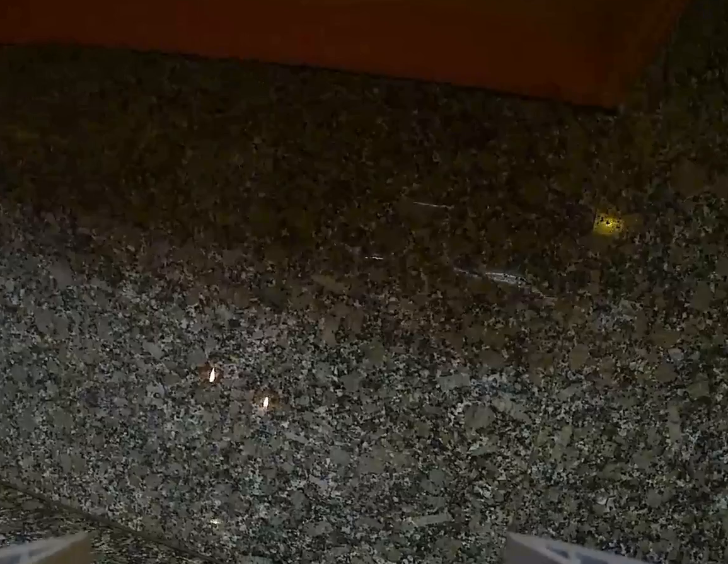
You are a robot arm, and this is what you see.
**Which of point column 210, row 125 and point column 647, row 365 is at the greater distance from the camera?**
Point column 210, row 125.

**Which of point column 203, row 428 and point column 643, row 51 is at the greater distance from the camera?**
Point column 203, row 428.

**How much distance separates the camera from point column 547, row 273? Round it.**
49 cm.

